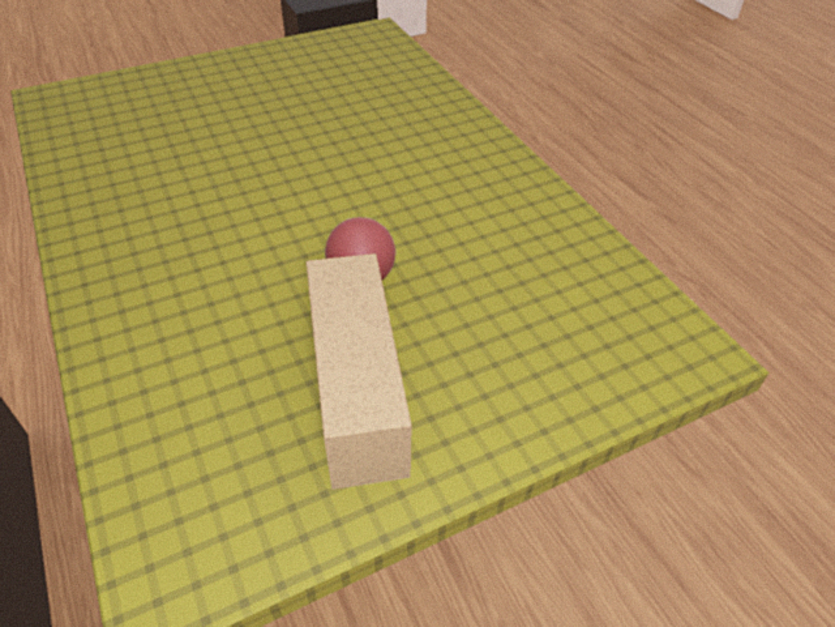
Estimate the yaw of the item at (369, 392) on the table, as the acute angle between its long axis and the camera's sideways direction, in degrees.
Around 80°.
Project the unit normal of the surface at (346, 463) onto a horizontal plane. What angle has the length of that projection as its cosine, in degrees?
Around 0°.
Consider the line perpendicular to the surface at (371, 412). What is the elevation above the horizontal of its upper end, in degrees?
Around 90°.
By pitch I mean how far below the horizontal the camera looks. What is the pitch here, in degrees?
Around 47°.
